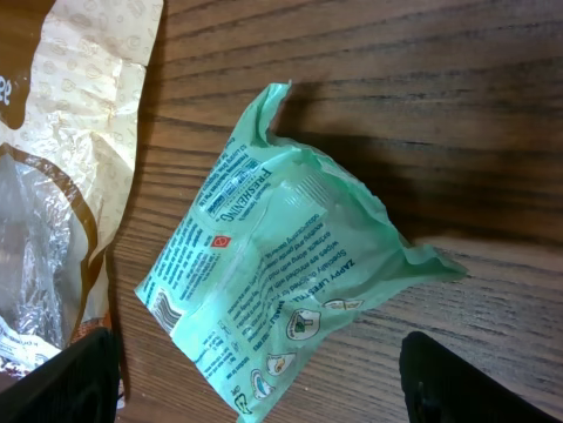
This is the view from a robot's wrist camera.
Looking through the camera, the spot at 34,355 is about 19.0 centimetres away.
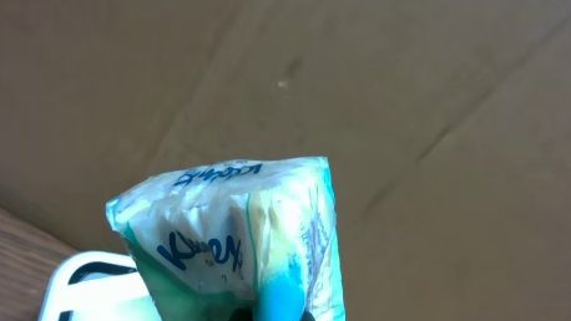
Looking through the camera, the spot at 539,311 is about 29.8 centimetres away.
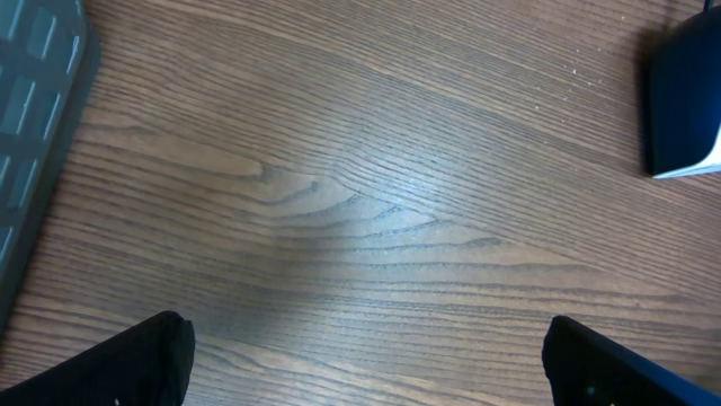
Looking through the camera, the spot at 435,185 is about 27.4 centimetres away.
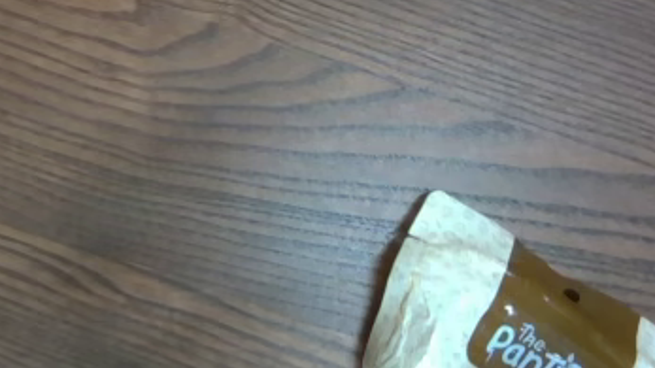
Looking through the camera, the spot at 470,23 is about 31.3 centimetres away.
